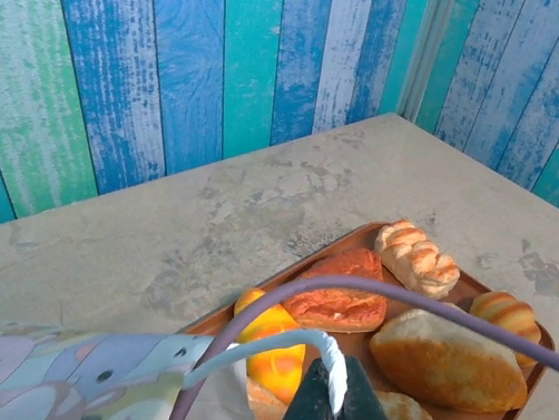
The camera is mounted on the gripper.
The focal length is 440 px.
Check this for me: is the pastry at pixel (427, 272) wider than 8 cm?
No.
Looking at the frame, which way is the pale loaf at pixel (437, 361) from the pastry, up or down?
Down.
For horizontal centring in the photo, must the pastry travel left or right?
Left.
